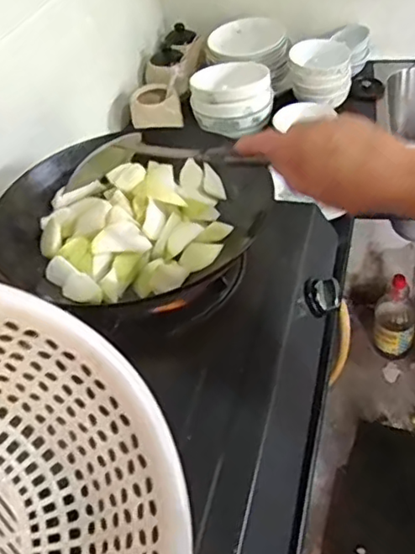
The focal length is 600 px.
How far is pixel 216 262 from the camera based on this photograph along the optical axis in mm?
717

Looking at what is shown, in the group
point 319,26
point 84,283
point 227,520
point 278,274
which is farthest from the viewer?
point 319,26

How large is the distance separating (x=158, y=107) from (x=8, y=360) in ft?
2.582

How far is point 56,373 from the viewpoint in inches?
14.78

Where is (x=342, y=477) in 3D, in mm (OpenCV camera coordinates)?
(315, 461, 1430)

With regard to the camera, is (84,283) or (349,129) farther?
(84,283)

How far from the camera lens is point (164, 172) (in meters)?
0.760

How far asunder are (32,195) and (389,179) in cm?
49.2

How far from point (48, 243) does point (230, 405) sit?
28.8 cm

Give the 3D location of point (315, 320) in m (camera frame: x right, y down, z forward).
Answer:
(0.132, 0.052, 0.730)

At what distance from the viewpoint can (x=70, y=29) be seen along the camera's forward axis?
1144 millimetres

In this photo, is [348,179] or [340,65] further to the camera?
[340,65]

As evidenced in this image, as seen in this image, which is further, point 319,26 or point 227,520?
point 319,26

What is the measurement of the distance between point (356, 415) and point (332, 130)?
54.33 inches

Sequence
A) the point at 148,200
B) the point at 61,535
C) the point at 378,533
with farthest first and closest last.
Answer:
the point at 378,533
the point at 148,200
the point at 61,535

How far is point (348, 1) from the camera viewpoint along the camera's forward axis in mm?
1150

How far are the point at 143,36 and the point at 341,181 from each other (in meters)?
0.917

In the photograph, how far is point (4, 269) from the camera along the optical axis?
663mm

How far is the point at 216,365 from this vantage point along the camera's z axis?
69.6 centimetres

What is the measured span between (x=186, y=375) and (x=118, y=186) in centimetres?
28.1

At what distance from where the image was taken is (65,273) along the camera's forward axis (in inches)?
26.82

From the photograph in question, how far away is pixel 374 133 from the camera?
414 millimetres

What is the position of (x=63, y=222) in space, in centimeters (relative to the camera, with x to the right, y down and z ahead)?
(-17.4, -6.8, 74.3)
